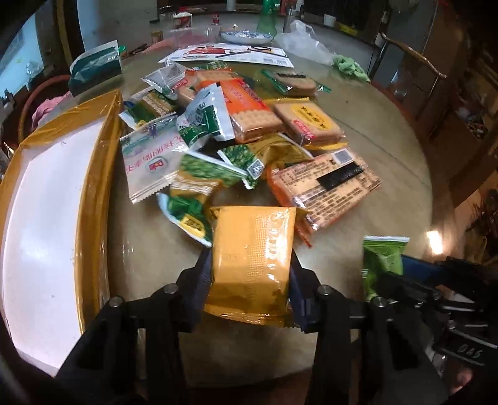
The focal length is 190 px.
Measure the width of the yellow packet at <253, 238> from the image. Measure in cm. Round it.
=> Roughly 4 centimeters.
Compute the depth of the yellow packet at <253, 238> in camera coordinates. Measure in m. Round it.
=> I'd say 0.11 meters.
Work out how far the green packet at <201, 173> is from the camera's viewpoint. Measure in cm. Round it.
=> Looks like 14 centimeters.
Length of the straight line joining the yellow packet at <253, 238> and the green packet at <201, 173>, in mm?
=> About 65 millimeters, straight-line.
